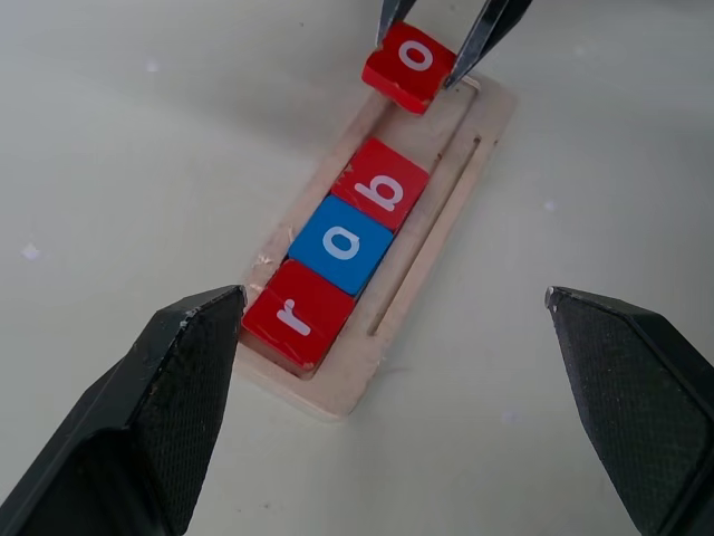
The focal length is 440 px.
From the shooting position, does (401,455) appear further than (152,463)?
Yes

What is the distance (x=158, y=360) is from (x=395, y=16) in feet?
0.55

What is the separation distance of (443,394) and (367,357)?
0.104 ft

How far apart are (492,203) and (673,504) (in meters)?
0.14

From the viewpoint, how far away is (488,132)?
0.20 m

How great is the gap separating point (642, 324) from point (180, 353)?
7.6 cm

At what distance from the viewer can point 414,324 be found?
0.17m

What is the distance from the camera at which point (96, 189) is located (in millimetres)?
169

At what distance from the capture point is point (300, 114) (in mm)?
193

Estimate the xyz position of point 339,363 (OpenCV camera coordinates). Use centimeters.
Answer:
(-0.6, 3.4, 16.0)

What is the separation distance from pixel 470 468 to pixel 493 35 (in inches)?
6.37

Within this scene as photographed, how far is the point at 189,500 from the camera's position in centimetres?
7.1

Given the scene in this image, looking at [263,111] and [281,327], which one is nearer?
[281,327]

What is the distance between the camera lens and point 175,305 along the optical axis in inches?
3.22

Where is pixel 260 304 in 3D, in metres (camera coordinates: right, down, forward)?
(-0.035, 0.013, 0.159)

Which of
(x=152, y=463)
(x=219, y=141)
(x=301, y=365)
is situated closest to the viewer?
(x=152, y=463)

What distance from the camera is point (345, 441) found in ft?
0.51

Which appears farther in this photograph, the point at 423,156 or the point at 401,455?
the point at 423,156

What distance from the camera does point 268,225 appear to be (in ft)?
0.57

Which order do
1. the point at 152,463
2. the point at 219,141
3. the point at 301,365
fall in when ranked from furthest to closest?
the point at 219,141
the point at 301,365
the point at 152,463

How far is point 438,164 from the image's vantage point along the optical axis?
19.1cm

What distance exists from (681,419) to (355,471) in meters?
0.11

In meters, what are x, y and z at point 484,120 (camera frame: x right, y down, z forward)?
(0.059, -0.068, 0.200)
